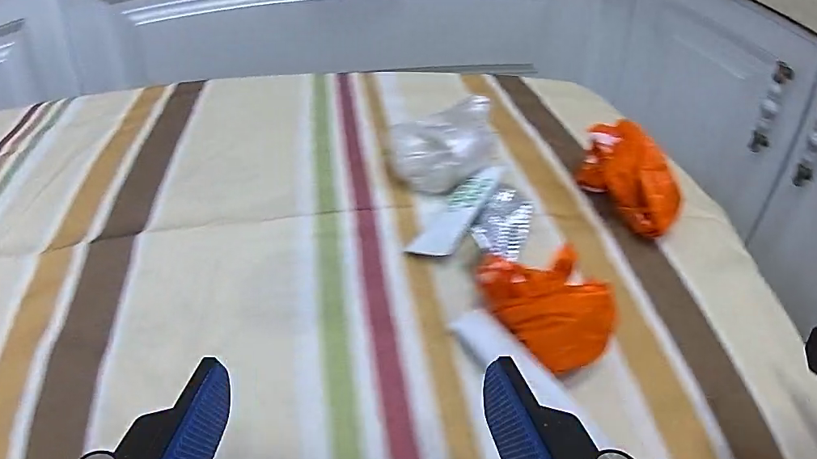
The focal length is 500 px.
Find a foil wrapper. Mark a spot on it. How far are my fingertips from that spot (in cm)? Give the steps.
Where the fingertips would meet: pixel (358, 373), depth ≈ 13.1 cm
Foil wrapper: pixel (502, 226), depth ≈ 24.1 cm
Ahead = object depth - fingertip depth = 24.1 - 13.1 = 11.0 cm
Right of the fingertips ≈ 7.1 cm
Down from the fingertips ≈ -4.3 cm
Distance = sqrt(ahead^2 + right^2 + down^2) = sqrt(11.0^2 + 7.1^2 + (-4.3)^2) = 13.8 cm
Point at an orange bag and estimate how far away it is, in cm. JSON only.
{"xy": [624, 164], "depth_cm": 25.0}
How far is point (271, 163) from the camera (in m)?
0.313
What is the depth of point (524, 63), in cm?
73.7
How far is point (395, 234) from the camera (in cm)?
25.9
